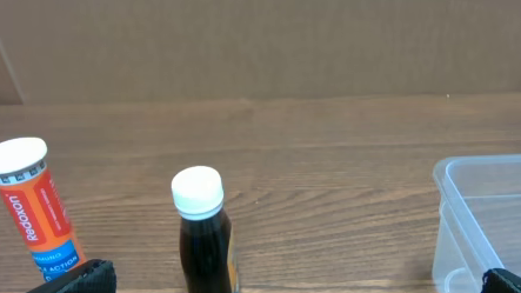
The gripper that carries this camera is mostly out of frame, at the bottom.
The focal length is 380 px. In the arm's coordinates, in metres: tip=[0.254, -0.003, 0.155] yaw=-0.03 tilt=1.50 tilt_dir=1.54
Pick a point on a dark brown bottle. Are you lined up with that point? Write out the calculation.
Dark brown bottle: pixel (207, 245)
Going straight down, the gripper lands: below the picture
Error right in the picture ≈ -0.054 m
Error up in the picture ≈ 0.103 m
Picture right, in the arm's axes = (cos(yaw), sin(yaw)) = (cos(-0.03), sin(-0.03)) = (1.000, -0.030)
Picture up, in the arm's axes = (-sin(yaw), cos(yaw)) = (0.030, 1.000)
Move = error right × picture right + error up × picture up = -0.054 × (1.000, -0.030) + 0.103 × (0.030, 1.000) = (-0.051, 0.105) m
New position = tip + move = (0.254, -0.003) + (-0.051, 0.105) = (0.203, 0.102) m
Length of the move = √((-0.051)² + 0.105²) = 0.117 m
Lined up (within 0.02 m)? 0.117 ≥ 0.02, so no
